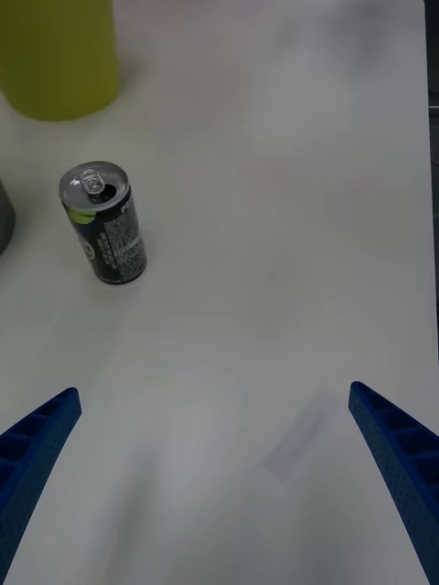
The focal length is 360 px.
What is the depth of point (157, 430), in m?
0.280
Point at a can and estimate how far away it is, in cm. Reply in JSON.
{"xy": [106, 224], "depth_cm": 26.8}
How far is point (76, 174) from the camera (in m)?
0.270
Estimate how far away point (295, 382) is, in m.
0.302
